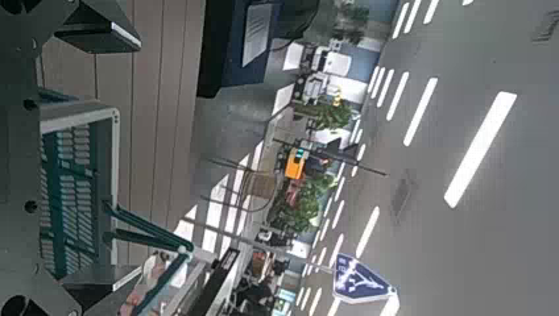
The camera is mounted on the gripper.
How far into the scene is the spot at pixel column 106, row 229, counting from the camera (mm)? 356 mm
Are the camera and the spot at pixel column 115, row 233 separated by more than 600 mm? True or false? false
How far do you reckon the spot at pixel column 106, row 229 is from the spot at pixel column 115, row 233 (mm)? 12 mm
